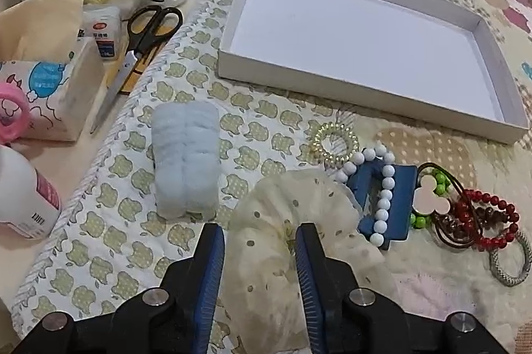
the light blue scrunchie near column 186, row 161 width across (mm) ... 46
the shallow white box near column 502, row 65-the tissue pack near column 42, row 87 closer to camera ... tissue pack
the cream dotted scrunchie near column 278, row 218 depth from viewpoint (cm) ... 20.8
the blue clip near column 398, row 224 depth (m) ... 0.219
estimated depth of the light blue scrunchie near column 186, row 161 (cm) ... 21.4
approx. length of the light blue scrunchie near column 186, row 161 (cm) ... 7.8
